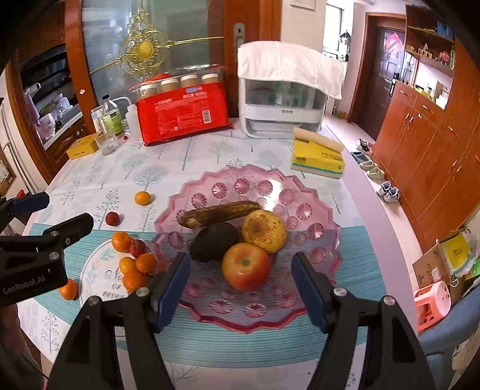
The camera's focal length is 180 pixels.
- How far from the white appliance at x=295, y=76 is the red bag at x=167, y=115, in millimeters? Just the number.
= 378
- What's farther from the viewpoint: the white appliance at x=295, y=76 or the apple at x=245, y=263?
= white appliance
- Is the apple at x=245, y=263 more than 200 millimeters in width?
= No.
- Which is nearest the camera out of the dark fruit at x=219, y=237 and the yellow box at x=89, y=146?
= dark fruit
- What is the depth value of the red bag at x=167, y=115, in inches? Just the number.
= 18.6
